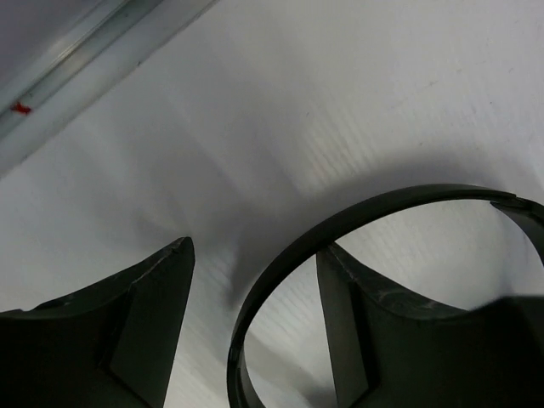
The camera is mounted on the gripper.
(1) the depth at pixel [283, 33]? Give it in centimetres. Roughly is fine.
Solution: approximately 12 centimetres
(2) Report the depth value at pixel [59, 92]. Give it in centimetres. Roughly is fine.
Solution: approximately 13 centimetres
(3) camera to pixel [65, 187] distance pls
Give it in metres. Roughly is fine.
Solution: approximately 0.14 metres
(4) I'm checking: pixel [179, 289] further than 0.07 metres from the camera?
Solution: yes
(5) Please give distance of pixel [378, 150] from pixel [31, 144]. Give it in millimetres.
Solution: approximately 144 millimetres
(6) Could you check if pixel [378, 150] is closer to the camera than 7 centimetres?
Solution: no
